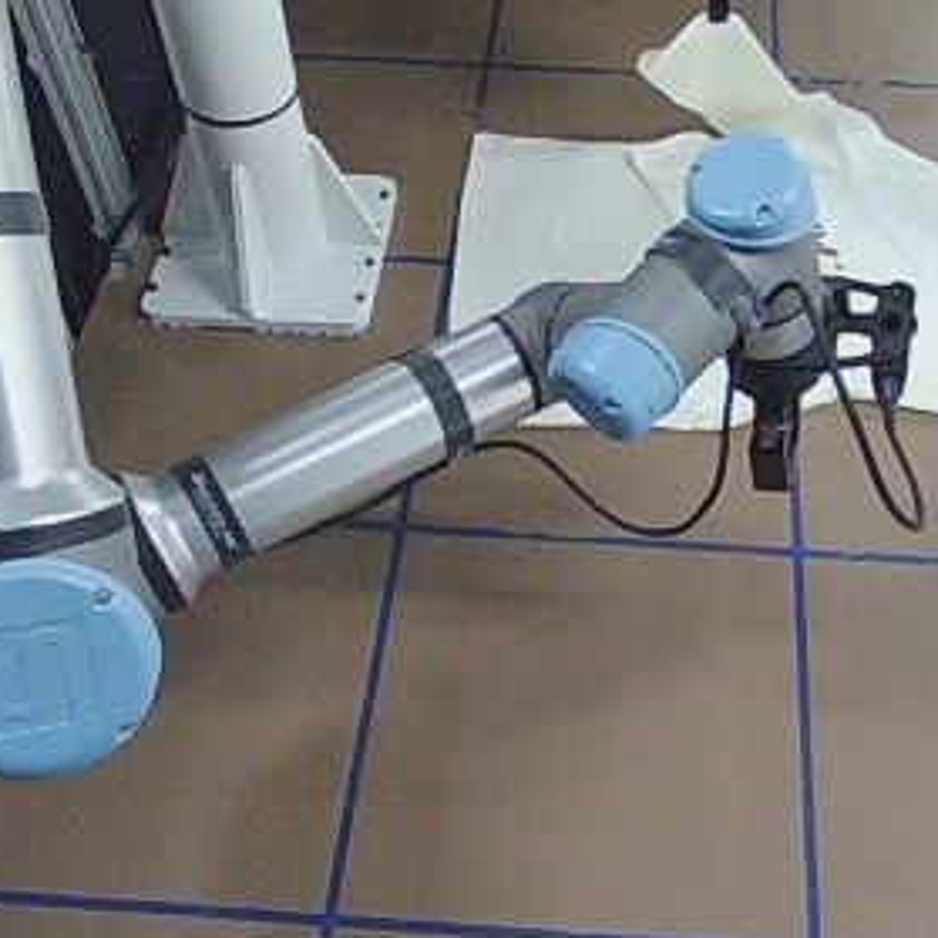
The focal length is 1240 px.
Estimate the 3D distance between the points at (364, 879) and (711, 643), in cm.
38.3
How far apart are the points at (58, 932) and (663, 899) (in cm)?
49.4
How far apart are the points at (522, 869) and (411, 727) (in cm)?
16.8
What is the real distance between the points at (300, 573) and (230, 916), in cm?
34.4
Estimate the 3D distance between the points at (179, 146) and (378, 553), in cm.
52.7
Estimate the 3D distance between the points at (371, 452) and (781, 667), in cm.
51.4
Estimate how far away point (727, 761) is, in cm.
110.4
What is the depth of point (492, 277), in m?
1.45
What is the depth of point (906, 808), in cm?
107.6
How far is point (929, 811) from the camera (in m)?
1.07
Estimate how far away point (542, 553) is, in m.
1.23
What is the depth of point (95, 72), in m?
1.32
